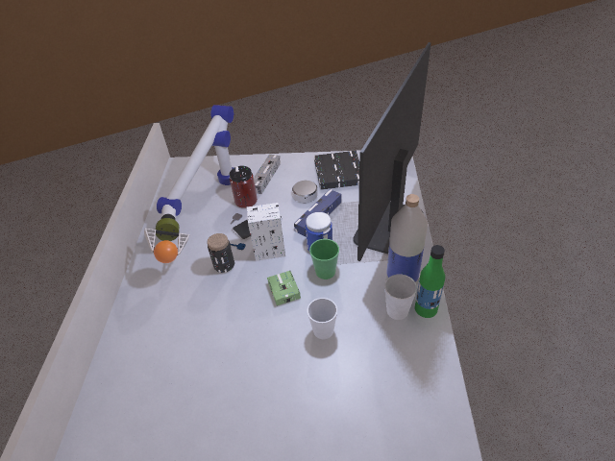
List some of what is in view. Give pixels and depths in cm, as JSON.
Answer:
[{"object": "bottle", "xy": [407, 240], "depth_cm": 113.8}, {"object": "jar", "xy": [318, 228], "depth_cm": 132.8}, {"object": "can", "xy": [305, 191], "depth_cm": 156.5}, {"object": "box", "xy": [337, 169], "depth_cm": 164.9}]

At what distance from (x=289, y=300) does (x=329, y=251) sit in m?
0.180

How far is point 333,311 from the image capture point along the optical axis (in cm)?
118.4

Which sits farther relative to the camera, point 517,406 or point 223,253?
point 517,406

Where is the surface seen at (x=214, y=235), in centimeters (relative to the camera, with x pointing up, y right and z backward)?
(-1.5, -26.3, -133.7)

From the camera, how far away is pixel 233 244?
1457mm

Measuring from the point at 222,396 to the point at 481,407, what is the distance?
1.216 m

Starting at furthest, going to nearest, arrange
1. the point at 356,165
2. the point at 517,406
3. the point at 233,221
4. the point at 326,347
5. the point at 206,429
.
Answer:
1. the point at 517,406
2. the point at 356,165
3. the point at 233,221
4. the point at 326,347
5. the point at 206,429

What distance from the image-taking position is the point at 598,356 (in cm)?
199.8

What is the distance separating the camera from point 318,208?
1.497m

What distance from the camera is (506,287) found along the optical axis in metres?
2.279

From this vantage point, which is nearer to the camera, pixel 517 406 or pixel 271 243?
pixel 271 243

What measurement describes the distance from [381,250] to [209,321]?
53.2 centimetres

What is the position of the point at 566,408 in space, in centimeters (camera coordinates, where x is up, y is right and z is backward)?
(-70.0, 101.7, -185.2)

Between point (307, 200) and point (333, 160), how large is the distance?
21.5 cm

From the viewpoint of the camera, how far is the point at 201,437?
41.21 inches

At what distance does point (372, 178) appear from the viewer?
1.093 m

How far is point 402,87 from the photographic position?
1.143 metres
